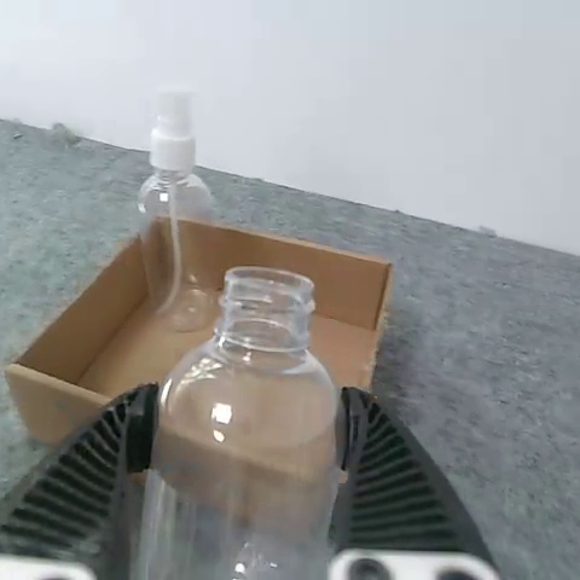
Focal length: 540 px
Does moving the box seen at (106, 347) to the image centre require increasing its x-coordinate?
yes
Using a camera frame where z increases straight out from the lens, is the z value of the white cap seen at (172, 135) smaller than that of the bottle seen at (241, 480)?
no
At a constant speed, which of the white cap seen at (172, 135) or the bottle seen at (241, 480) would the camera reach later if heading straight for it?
the white cap
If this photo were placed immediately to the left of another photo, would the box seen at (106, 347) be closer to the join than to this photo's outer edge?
no
